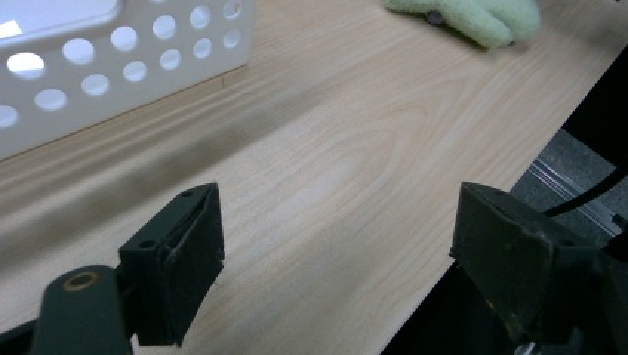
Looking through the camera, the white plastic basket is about 106 mm away.
